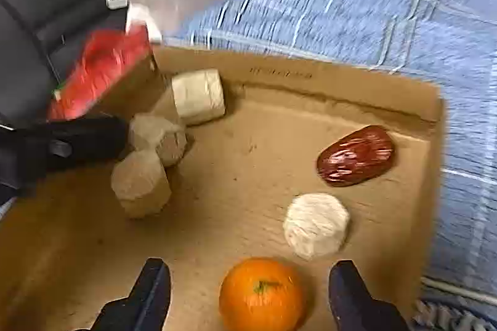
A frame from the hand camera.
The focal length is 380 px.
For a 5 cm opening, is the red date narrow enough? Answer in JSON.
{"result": true}
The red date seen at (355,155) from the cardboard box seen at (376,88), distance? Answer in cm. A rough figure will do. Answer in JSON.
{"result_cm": 5}
